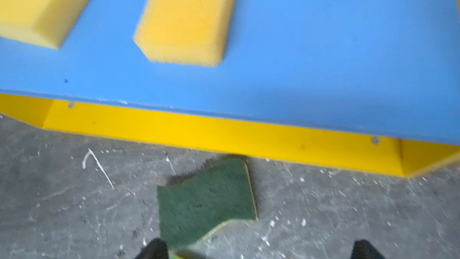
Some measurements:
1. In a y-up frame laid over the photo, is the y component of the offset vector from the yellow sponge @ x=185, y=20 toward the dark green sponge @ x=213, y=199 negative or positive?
negative
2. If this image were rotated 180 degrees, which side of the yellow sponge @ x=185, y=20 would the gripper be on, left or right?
left
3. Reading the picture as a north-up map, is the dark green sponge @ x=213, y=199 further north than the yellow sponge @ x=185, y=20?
no
